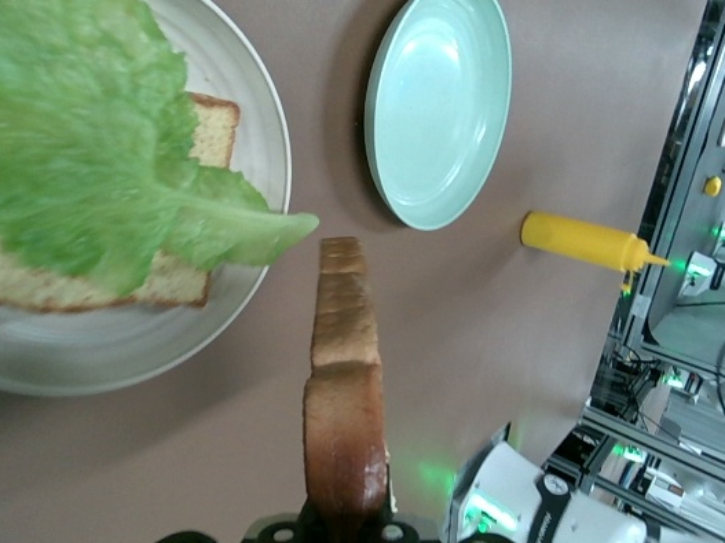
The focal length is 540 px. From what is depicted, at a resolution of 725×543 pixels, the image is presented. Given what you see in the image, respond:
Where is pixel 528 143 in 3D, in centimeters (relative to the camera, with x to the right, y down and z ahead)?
(20.4, -15.6, 64.8)

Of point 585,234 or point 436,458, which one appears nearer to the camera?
point 585,234

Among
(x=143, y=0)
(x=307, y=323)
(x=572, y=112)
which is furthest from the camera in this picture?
(x=572, y=112)

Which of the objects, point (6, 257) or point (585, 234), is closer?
point (6, 257)

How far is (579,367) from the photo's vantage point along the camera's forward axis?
1.253 m

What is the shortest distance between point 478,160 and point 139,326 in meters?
0.352

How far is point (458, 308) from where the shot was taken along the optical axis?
0.634 m

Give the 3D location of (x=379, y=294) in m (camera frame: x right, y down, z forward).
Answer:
(0.016, 0.022, 0.493)

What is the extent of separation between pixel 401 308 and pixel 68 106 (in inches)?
14.39

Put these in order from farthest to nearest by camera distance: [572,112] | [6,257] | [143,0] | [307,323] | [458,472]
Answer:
[458,472] > [572,112] > [307,323] > [143,0] > [6,257]

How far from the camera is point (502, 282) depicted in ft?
2.358

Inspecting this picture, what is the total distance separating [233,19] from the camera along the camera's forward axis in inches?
11.96

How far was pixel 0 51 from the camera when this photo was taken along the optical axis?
20.5 centimetres

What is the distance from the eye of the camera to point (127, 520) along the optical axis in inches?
13.60

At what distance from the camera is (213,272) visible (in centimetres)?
31.0

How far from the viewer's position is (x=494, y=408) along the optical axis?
2.808 ft

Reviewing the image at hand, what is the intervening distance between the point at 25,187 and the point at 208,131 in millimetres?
94

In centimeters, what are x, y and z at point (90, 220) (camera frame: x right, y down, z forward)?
(-11.9, -2.2, 23.9)

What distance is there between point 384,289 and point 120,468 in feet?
0.860

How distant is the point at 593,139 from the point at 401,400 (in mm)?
534

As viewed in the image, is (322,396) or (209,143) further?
(209,143)

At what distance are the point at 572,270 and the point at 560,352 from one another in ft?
0.669

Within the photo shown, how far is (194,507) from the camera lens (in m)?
0.388
